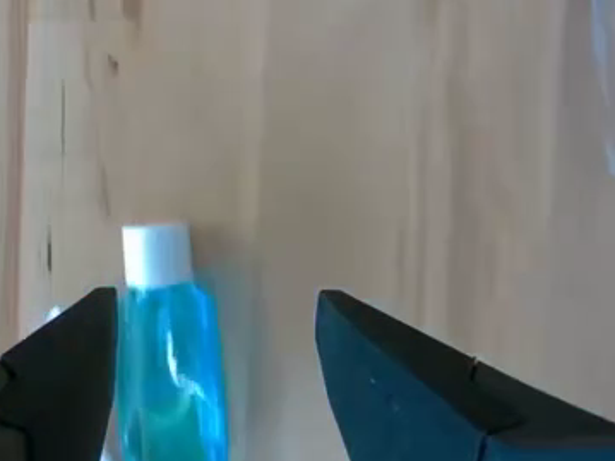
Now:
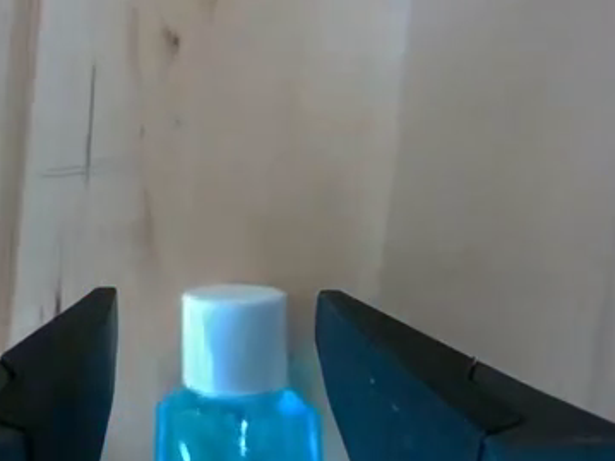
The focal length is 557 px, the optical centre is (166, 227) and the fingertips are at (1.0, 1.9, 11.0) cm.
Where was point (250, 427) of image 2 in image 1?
[168, 305]
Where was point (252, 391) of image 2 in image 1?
[168, 283]
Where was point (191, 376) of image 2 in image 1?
[130, 276]
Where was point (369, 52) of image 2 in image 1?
[240, 67]
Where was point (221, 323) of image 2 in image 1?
[147, 241]
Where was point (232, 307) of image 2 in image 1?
[153, 231]
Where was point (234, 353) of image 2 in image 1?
[155, 260]
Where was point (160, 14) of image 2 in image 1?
[104, 48]
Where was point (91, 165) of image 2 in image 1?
[65, 152]
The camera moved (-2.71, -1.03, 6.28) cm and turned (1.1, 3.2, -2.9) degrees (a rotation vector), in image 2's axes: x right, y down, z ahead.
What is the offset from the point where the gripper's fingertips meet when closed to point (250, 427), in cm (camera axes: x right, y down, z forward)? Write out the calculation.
In image 1: (168, 305)
Lens distortion: small
With the camera's turn undone = (168, 305) rotated by (-1.1, -3.2, 2.9) degrees = (133, 315)
Shift in x = 133 − 250 = -117 px
Pixels from centre = 133 − 166 = -33 px
Depth = (focal length × move right − pixels from centre × move ahead) ÷ shift = (557 × (-2.71) − (-33) × 6.28) ÷ (-117) = (-1509.47 − (-207.24)) ÷ (-117) = -1302.23 ÷ (-117) = 11.1 cm
Right of the camera = (x − centre x) × depth ÷ focal length = (250 − 166) × 11.1 ÷ 557 = 1.7 cm
Down from the camera = (y − centre y) × depth ÷ focal length = (427 − 227) × 11.1 ÷ 557 = 4.0 cm
From the fingertips = (right, down, depth) − fingertips = (1.7, 4.0, 11.1) − (1.0, 1.9, 11.0) = (0.7, 2.1, 0.1) cm
Between the fingers? no
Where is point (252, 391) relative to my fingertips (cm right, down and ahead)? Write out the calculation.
In image 1: (168, 283)
Lens distortion: small
With the camera's turn undone = (168, 283) rotated by (-1.1, -3.2, 2.9) degrees = (134, 293)
Shift in x = 134 − 252 = -118 px
Pixels from centre = 134 − 166 = -32 px
Depth = (focal length × move right − pixels from centre × move ahead) ÷ shift = (557 × (-2.71) − (-32) × 6.28) ÷ (-118) = (-1509.47 − (-200.96)) ÷ (-118) = -1308.51 ÷ (-118) = 11.1 cm
Right of the camera = (x − centre x) × depth ÷ focal length = (252 − 166) × 11.1 ÷ 557 = 1.7 cm
Down from the camera = (y − centre y) × depth ÷ focal length = (391 − 227) × 11.1 ÷ 557 = 3.3 cm
From the fingertips = (right, down, depth) − fingertips = (1.7, 3.3, 11.1) − (1.0, 1.9, 11.0) = (0.7, 1.4, 0.1) cm
Between the fingers? maybe
